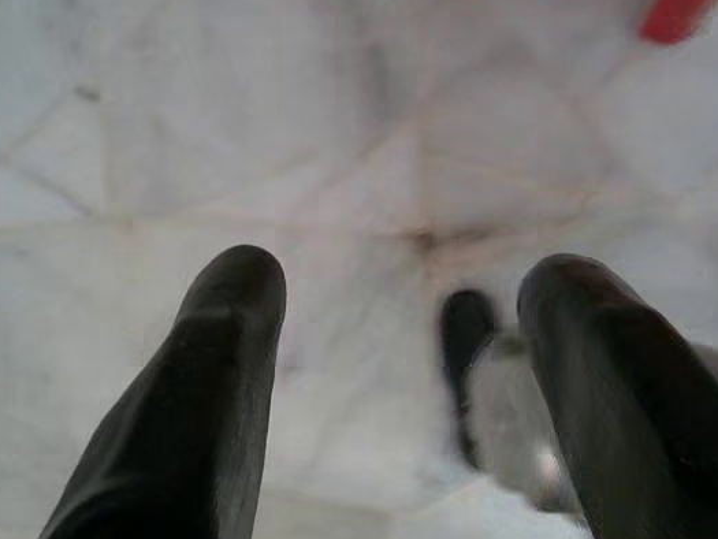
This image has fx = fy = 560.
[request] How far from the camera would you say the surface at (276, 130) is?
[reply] roughly 663 mm
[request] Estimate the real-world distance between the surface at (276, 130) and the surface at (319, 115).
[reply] roughly 54 mm
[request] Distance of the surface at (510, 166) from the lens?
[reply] roughly 628 mm
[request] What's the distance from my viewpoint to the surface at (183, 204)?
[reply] roughly 681 mm
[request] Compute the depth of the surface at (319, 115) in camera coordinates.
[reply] roughly 656 mm
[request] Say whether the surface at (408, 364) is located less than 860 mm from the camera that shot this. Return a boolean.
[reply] true
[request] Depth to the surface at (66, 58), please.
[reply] roughly 711 mm
